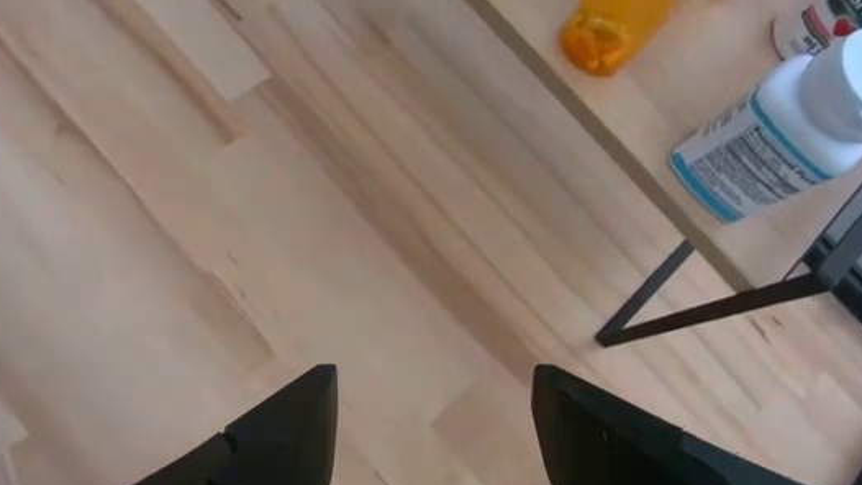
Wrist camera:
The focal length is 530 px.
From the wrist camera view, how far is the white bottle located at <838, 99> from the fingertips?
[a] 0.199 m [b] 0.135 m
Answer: a
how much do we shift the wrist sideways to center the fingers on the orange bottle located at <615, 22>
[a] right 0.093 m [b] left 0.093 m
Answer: a
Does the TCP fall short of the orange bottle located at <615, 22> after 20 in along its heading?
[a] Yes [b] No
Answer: b
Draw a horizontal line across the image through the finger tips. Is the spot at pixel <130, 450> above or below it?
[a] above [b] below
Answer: b
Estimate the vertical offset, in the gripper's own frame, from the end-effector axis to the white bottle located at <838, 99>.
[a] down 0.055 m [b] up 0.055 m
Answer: b
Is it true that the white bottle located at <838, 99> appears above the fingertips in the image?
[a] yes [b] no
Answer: a
